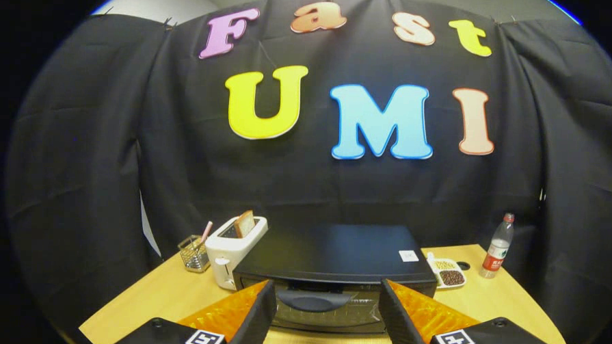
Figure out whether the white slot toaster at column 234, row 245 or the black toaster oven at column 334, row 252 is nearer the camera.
black toaster oven
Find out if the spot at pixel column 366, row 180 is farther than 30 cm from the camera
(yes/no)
Yes.
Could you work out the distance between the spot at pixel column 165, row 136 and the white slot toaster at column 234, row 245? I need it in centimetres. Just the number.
78.6
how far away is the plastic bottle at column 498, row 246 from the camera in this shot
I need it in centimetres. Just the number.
38.6
